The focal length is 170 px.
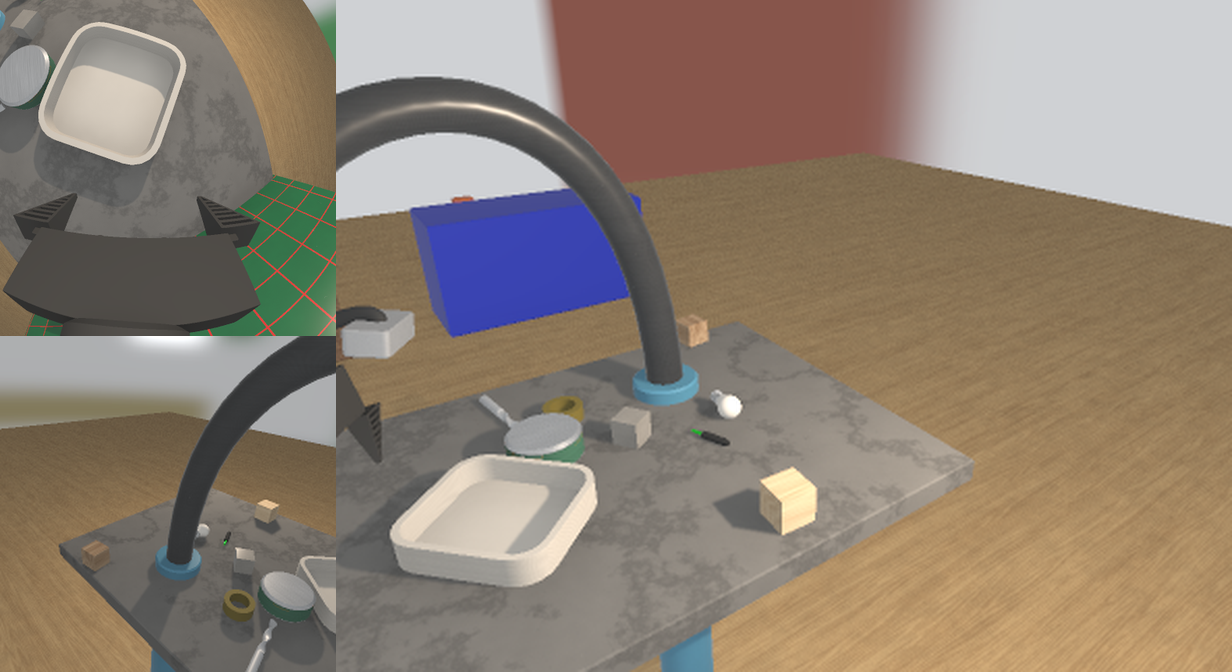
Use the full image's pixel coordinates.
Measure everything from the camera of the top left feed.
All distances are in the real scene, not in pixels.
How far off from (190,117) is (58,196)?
0.209 metres

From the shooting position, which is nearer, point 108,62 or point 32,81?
point 32,81

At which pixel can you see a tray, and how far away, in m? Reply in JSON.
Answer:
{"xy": [113, 92], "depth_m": 0.181}

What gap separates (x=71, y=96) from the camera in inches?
6.54

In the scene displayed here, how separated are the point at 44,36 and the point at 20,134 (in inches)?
6.03

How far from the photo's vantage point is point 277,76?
111.2cm

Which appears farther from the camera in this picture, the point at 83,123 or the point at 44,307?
the point at 83,123

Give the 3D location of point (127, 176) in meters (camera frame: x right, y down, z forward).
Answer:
(-0.051, 0.011, 0.206)

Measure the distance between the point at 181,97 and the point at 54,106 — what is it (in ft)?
0.545

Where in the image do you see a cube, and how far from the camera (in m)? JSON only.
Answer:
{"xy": [27, 24], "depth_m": 0.100}

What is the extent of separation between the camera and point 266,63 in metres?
1.060

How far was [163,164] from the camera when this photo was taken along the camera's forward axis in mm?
217

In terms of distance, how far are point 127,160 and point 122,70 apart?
0.387 feet

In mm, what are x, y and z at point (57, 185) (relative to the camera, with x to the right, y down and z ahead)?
(-143, 24, 181)

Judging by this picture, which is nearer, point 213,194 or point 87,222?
point 87,222

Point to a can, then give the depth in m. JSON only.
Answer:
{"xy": [24, 77], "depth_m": 0.117}

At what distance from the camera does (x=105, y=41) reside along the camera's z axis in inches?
6.46

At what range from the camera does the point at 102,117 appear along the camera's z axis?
18.2 centimetres

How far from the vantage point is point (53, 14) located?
0.425 feet

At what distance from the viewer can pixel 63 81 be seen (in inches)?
6.03
